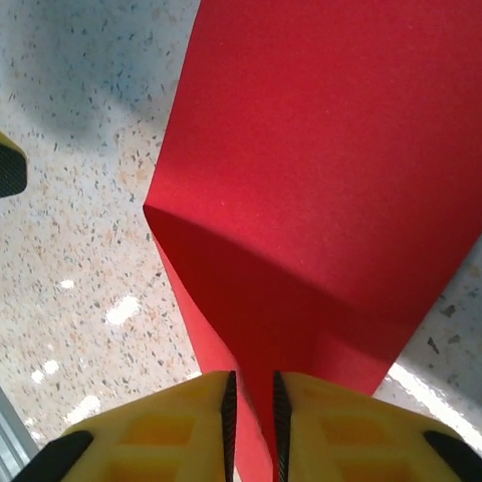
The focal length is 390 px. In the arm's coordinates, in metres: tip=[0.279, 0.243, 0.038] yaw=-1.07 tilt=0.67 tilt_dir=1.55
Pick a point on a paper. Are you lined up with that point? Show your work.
Paper: pixel (347, 151)
Spot straight below the gripper: (308, 350)
Gap right in the image ≈ 0.011 m
Gap up in the image ≈ 0.057 m
Image right, in the arm's axes = (cos(yaw), sin(yaw)) = (cos(-1.07), sin(-1.07)) = (0.480, -0.877)
Image up, in the arm's axes = (-sin(yaw), cos(yaw)) = (0.877, 0.480)
Move = gap right × image right + gap up × image up = 0.011 × (0.480, -0.877) + 0.057 × (0.877, 0.480) = (0.055, 0.018) m
Target = tip + move = (0.279, 0.243) + (0.055, 0.018) = (0.334, 0.261) m
Distance to move = √(0.055² + 0.018²) = 0.058 m
Lined up (within 0.02 m)? 0.058 ≥ 0.02, so no
